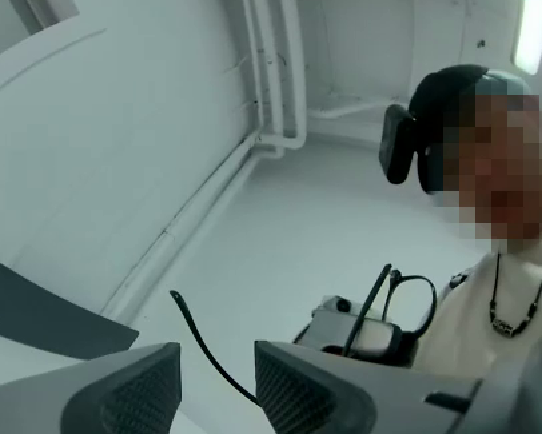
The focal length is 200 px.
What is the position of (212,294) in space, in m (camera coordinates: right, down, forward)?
(-0.338, 0.467, 1.112)

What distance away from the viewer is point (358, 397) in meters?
0.045

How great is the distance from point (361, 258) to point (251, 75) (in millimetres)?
1577

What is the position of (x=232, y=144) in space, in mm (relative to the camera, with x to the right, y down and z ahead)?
(-285, -583, 1576)

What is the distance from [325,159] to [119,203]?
5.817ft

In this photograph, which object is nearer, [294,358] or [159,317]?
[294,358]

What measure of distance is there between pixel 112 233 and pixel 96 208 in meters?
0.147

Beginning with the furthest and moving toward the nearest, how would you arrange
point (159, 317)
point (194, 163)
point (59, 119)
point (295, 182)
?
point (295, 182)
point (194, 163)
point (159, 317)
point (59, 119)

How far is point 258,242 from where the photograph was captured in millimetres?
1368

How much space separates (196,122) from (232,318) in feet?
3.925

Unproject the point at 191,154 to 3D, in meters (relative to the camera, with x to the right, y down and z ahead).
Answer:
(-0.471, -0.401, 1.165)

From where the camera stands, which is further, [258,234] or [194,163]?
[258,234]

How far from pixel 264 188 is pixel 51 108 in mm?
1483

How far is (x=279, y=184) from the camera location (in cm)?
174.4

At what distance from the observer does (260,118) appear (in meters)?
1.720

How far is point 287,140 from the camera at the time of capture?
1.701m

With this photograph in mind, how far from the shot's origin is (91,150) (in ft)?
1.939

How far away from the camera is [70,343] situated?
45.4 centimetres

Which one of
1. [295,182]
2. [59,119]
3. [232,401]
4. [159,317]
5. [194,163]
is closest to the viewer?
[59,119]

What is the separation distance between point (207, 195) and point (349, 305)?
1.242 metres

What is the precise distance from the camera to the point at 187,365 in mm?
833

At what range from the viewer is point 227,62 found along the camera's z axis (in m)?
1.273
